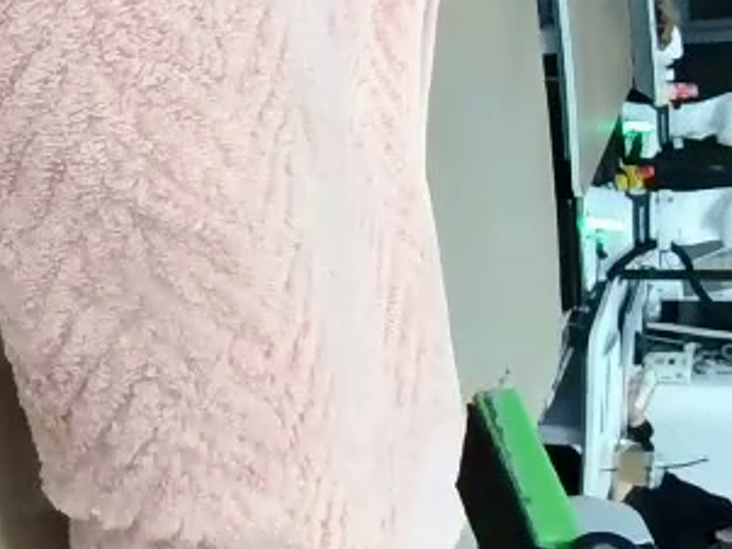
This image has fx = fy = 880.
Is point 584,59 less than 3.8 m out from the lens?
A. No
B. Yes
B
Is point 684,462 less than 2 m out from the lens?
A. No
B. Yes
A
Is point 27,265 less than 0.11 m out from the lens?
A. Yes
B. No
B
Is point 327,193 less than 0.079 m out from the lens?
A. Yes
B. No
B
